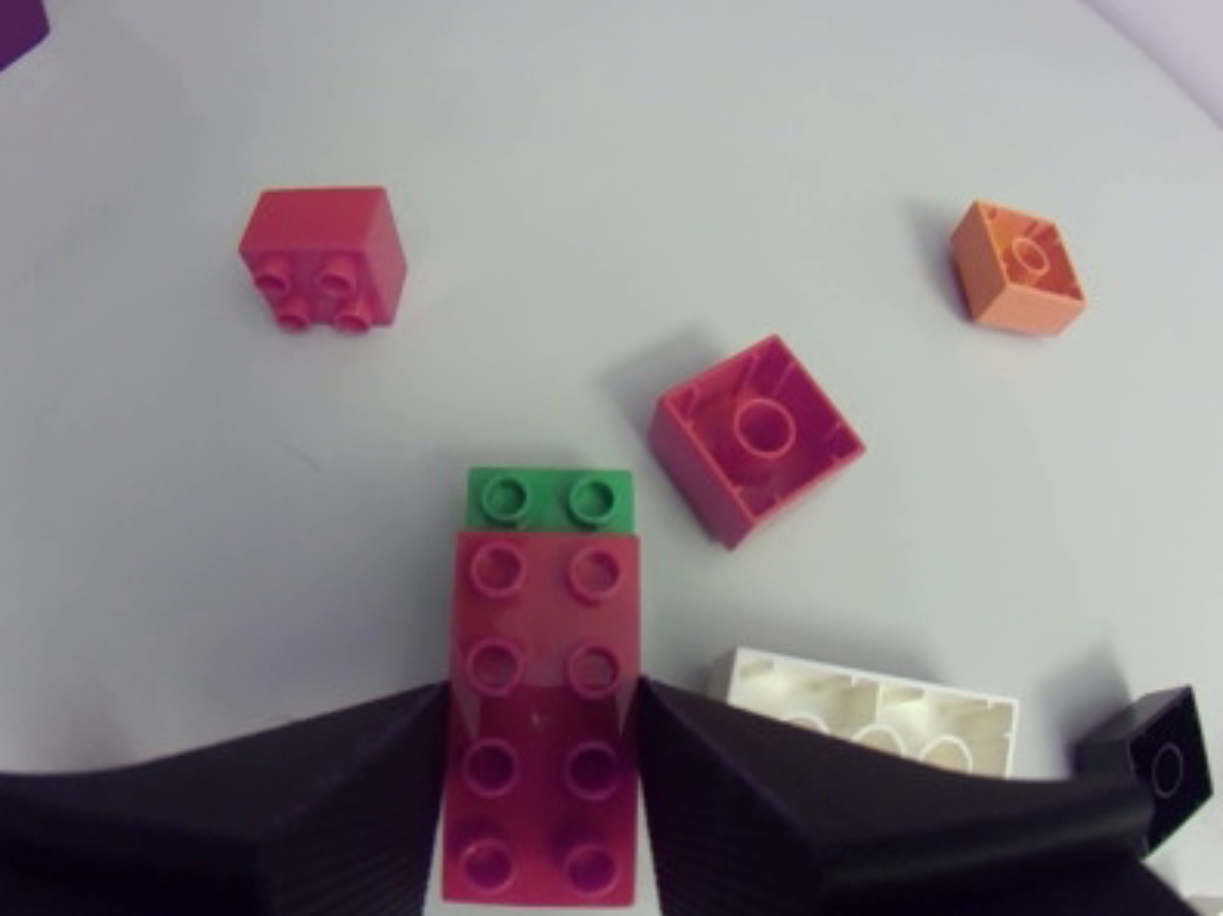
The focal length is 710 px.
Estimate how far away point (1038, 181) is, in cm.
19.3
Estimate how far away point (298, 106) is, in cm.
19.7
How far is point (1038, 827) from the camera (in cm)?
3.7
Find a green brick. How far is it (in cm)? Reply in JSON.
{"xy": [521, 499], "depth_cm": 13.2}
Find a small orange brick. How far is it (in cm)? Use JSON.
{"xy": [1007, 255], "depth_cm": 15.7}
